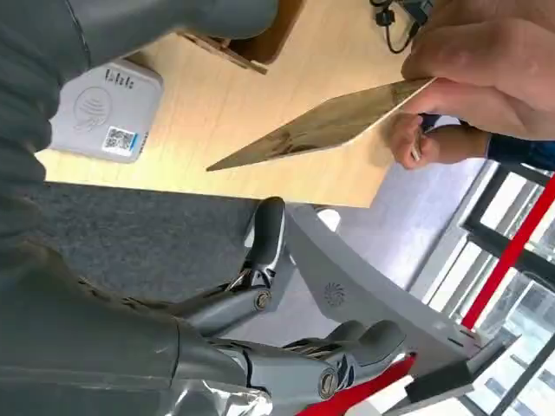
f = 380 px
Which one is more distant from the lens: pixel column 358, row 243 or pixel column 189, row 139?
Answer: Pixel column 358, row 243
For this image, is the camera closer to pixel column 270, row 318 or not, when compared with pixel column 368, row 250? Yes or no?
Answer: Yes
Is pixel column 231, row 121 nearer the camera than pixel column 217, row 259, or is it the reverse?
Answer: Pixel column 231, row 121
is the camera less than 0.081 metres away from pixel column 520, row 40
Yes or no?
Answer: No
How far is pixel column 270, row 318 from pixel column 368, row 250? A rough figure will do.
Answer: 0.9 metres
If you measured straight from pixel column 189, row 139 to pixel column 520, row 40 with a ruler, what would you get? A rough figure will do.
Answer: 0.3 metres
